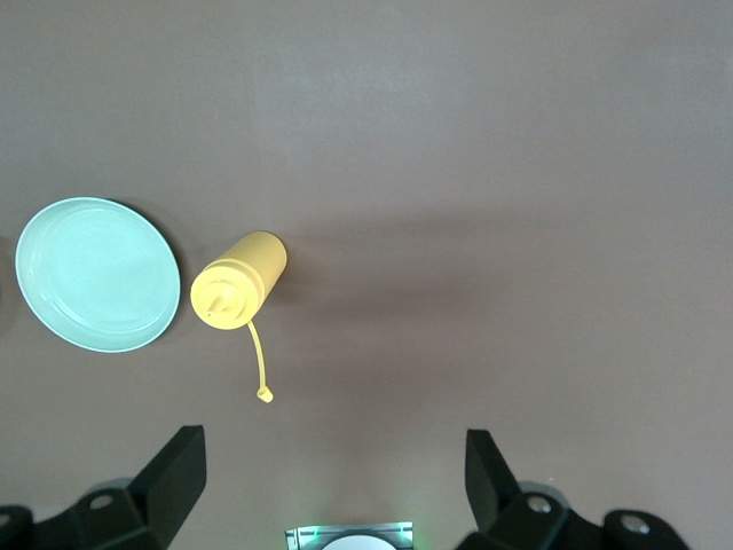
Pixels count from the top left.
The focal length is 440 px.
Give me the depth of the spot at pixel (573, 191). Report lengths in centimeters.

It's roughly 54.1 centimeters from the lens.

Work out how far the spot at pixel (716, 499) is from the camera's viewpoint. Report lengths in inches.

Estimated at 26.6 inches.

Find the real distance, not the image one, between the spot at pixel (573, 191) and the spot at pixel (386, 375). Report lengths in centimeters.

They're about 33.7 centimeters apart.

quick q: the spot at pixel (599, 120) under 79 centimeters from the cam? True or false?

true

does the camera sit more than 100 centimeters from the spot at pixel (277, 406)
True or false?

false

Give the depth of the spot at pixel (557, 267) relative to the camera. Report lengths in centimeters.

Approximately 56.8 centimeters.

